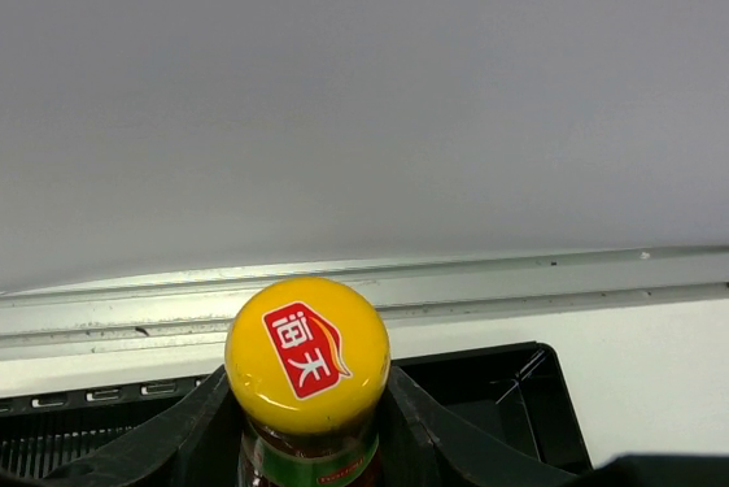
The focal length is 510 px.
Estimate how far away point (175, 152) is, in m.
0.229
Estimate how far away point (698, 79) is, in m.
0.205
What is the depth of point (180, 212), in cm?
27.6
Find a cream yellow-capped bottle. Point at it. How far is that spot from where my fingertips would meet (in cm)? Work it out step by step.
Where the fingertips would meet: at (309, 376), depth ≈ 14.9 cm
Cream yellow-capped bottle: at (306, 352), depth ≈ 10.3 cm
Ahead = object depth - fingertip depth = 10.3 - 14.9 = -4.6 cm
Right of the fingertips ≈ -0.1 cm
Down from the fingertips ≈ -1.1 cm
Straight-line distance = √(ahead² + right² + down²) = √((-4.6)² + (-0.1)² + (-1.1)²) = 4.7 cm
